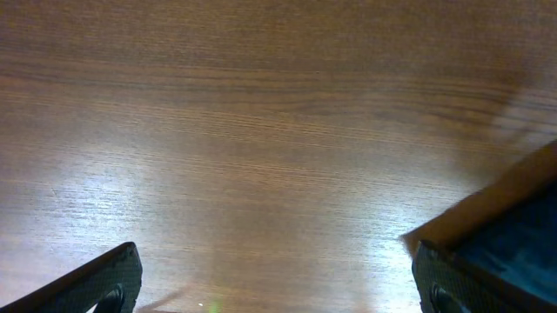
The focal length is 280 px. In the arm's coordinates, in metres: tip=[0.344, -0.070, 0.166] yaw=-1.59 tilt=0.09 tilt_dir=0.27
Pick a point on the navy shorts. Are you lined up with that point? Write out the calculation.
Navy shorts: pixel (522, 230)
Where the gripper would land: (283, 123)
Offset right in the picture ≈ 0.244 m
Offset up in the picture ≈ -0.103 m
Picture right, in the arm's axes = (cos(yaw), sin(yaw)) = (cos(-1.59), sin(-1.59)) = (-0.019, -1.000)
Picture up, in the arm's axes = (-sin(yaw), cos(yaw)) = (1.000, -0.019)
Move = offset right * picture right + offset up * picture up = 0.244 * (-0.019, -1.000) + (-0.103) * (1.000, -0.019) = (-0.108, -0.242) m
Target = tip + move = (0.344, -0.070) + (-0.108, -0.242) = (0.236, -0.312) m
Length of the move = sqrt((-0.108)^2 + (-0.242)^2) = 0.265 m
Lined up (within 0.02 m)? 0.265 >= 0.02, so no
